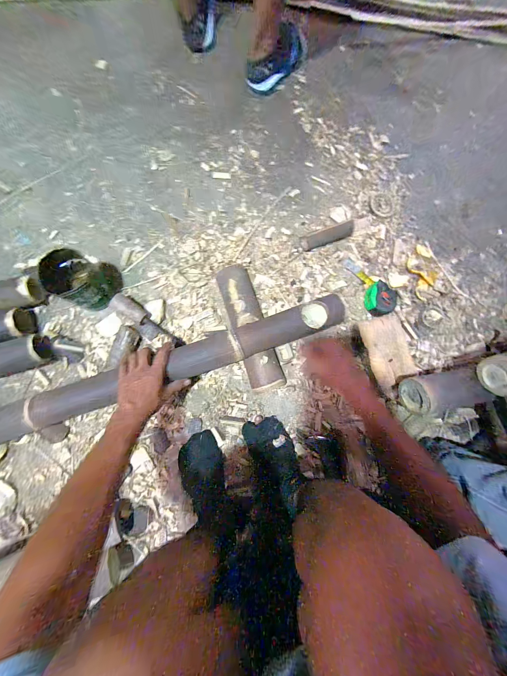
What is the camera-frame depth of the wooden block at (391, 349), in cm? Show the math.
Edges: (367, 320), (391, 392)
True size parallel to the image plane ≈ 19.2 cm
Apparent size = √((391 − 367)² + (392 − 320)²) = 76 px
Focal length ≈ 250 px
Depth = focal length × true size / apparent size = 250 × 19.2 / 76 = 63.2 cm
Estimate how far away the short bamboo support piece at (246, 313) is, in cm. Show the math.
Edges: (226, 266), (270, 388)
True size parallel to the image plane ≈ 31.5 cm
Apparent size = √((270 − 226)² + (388 − 266)²) = 130 px
Depth = focal length × true size / apparent size = 250 × 31.5 / 130 = 60.6 cm
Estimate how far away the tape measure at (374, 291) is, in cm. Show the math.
Edges: (350, 259), (376, 316)
True size parallel to the image plane ≈ 16.7 cm
Apparent size = √((376 − 350)² + (316 − 259)²) = 63 px
Depth = focal length × true size / apparent size = 250 × 16.7 / 63 = 66.3 cm
